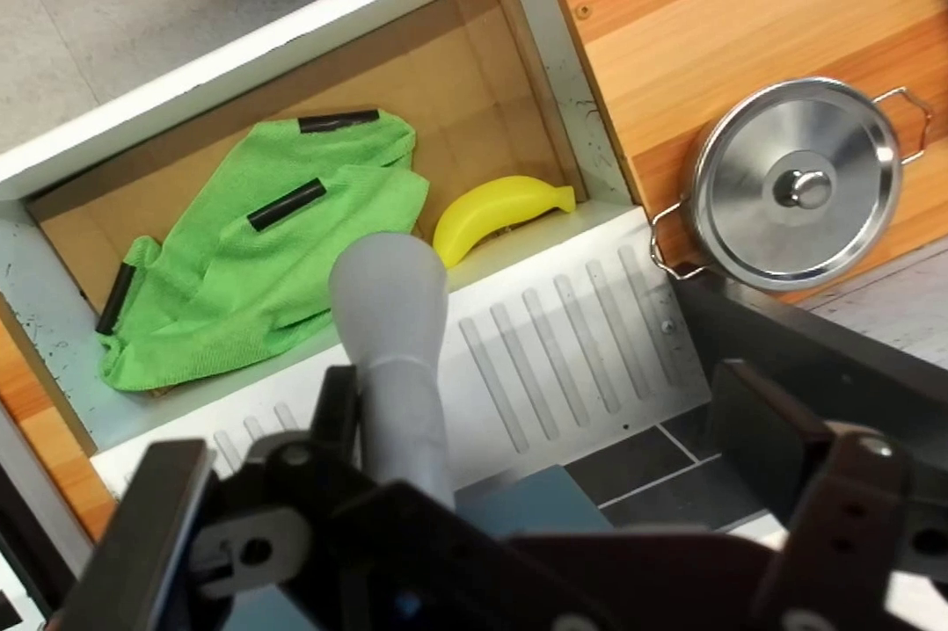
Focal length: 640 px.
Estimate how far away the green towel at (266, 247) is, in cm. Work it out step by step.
Real size ≈ 24.6 cm
Edges: (117, 390), (401, 119)
Size in pixels = √((401 − 117)² + (390 − 119)²) = 393 px
Depth = focal length × real size ÷ size in pixels = 640 × 24.6 ÷ 393 = 40.1 cm
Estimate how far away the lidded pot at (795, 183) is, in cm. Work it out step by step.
Real size ≈ 10.1 cm
Edges: (685, 169), (898, 197)
Size in pixels = √((898 − 685)² + (197 − 169)²) = 215 px
Depth = focal length × real size ÷ size in pixels = 640 × 10.1 ÷ 215 = 30.1 cm
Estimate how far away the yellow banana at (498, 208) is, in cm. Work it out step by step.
Real size ≈ 3.2 cm
Edges: (487, 182), (508, 229)
Size in pixels = √((508 − 487)² + (229 − 182)²) = 51 px
Depth = focal length × real size ÷ size in pixels = 640 × 3.2 ÷ 51 = 40.2 cm
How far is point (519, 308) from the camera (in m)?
0.344
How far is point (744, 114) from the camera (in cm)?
29.2
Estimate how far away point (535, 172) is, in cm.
41.7
